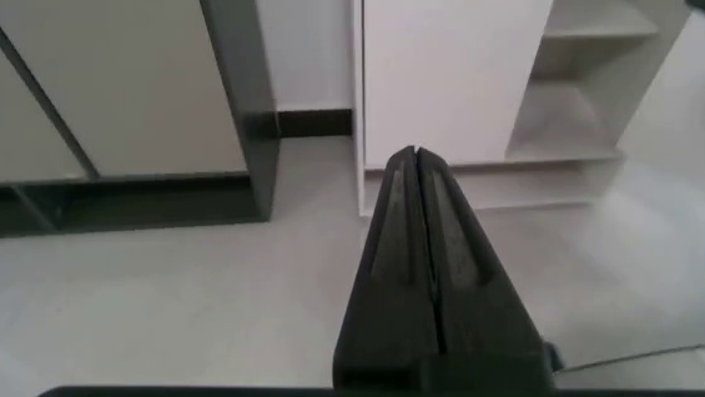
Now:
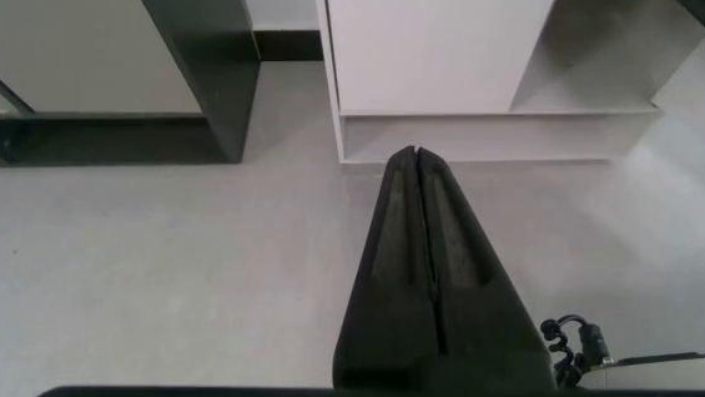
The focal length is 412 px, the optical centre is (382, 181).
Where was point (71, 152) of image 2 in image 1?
[115, 218]
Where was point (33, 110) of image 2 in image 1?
[98, 174]
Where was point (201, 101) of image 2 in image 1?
[247, 160]
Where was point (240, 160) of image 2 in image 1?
[269, 219]
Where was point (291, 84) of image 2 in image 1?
[309, 155]
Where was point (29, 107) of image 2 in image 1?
[96, 171]
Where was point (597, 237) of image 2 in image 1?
[590, 267]
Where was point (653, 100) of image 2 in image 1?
[616, 146]
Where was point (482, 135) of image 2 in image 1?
[480, 187]
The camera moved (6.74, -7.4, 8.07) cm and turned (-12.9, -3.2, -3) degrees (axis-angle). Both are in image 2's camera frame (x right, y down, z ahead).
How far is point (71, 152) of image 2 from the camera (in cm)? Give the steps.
In image 1: (115, 218)
Lens distortion: small
Corrected for the turn = (115, 218) rotated by (12.9, 3.2, 3) degrees = (145, 112)
Disparity in x = 145 − 71 = 74 px
Pixels from centre = 145 − 382 = -237 px
Depth = (focal length × move right − pixels from centre × move ahead) / disparity = (412 × 6.74 − (-237) × 8.07) / 74 = (2776.88 − (-1912.59)) / 74 = 4689.47 / 74 = 63.4 cm
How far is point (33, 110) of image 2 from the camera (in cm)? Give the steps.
In image 1: (98, 174)
Lens distortion: small
Corrected for the turn = (98, 174) rotated by (12.9, 3.2, 3) degrees = (125, 67)
Disparity in x = 125 − 33 = 92 px
Pixels from centre = 125 − 382 = -257 px
Depth = (focal length × move right − pixels from centre × move ahead) / disparity = (412 × 6.74 − (-257) × 8.07) / 92 = (2776.88 − (-2073.99)) / 92 = 4850.87 / 92 = 52.7 cm
